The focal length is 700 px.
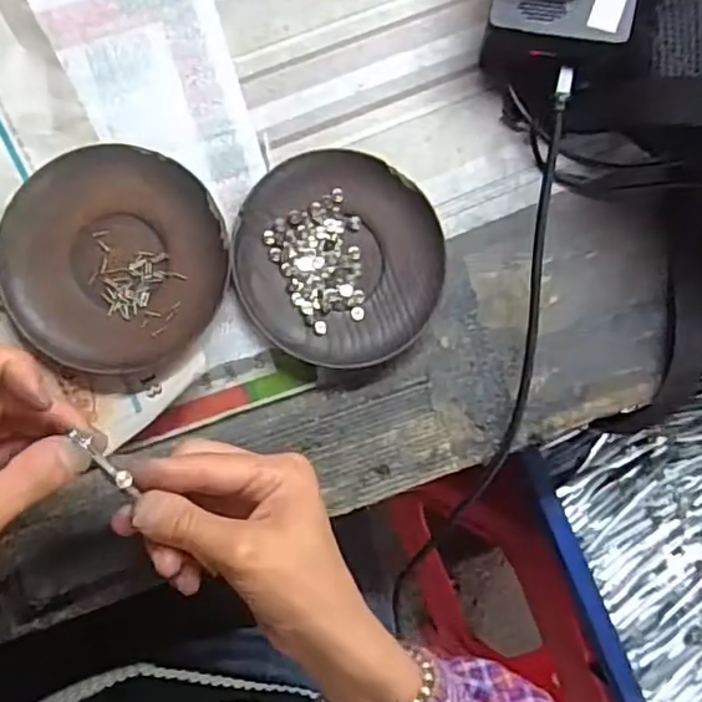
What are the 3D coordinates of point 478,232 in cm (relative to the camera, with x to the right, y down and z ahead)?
(7.4, -7.0, 41.5)

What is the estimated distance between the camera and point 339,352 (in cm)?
38.8

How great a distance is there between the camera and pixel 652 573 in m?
0.56

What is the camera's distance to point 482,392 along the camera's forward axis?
1.358ft

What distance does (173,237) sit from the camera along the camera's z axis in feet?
1.22

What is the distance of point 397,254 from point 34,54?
22.4cm

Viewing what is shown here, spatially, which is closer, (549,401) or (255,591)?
(255,591)

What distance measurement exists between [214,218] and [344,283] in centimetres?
7.9

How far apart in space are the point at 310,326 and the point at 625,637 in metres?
0.37

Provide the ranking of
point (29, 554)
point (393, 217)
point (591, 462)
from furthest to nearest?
1. point (591, 462)
2. point (393, 217)
3. point (29, 554)

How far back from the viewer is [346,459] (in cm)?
39.9

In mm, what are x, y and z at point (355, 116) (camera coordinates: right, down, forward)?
(2, -136, 406)

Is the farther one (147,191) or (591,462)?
(591,462)

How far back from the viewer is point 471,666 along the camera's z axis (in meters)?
0.38

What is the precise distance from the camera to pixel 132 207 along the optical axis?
14.43 inches

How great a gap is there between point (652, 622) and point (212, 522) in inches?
16.25

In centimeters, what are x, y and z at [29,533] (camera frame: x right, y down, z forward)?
(-16.3, 9.2, 34.8)

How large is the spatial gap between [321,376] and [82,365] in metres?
0.13

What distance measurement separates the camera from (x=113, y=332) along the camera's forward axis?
366 millimetres

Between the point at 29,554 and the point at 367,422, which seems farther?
the point at 367,422

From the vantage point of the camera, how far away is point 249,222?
376 mm

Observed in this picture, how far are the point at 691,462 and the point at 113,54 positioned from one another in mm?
499

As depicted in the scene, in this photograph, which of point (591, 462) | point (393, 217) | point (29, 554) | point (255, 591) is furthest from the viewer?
point (591, 462)
